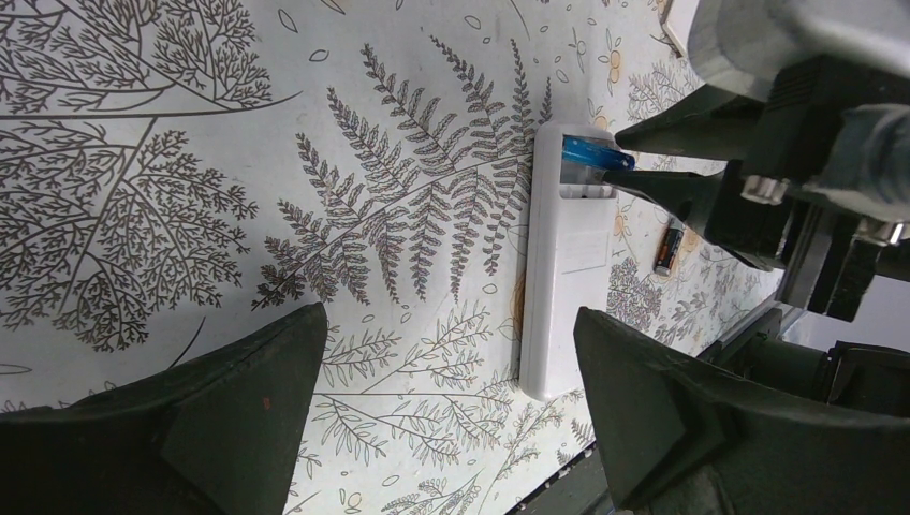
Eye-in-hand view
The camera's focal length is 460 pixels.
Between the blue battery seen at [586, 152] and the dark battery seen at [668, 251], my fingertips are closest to the blue battery.
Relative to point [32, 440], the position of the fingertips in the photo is higher.
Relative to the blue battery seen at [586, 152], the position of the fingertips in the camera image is lower.
